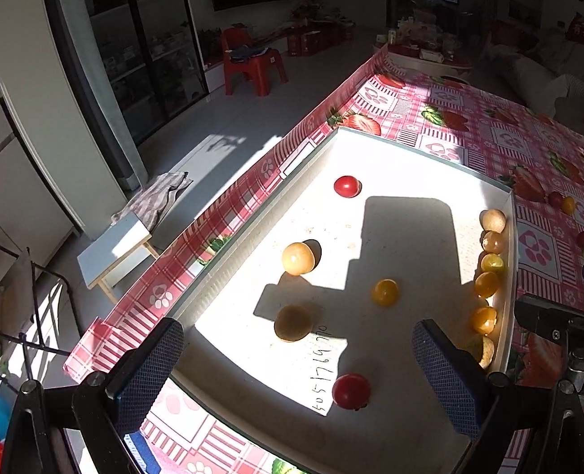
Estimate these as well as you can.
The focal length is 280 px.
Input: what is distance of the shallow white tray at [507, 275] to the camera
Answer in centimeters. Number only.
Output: 16.7
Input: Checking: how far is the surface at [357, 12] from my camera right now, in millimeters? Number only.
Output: 3343
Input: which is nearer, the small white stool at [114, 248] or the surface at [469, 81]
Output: small white stool at [114, 248]
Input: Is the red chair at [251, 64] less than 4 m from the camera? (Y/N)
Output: Y
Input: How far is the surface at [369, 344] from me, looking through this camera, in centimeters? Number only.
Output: 17.0
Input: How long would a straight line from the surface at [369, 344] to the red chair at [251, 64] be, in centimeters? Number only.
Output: 201.7
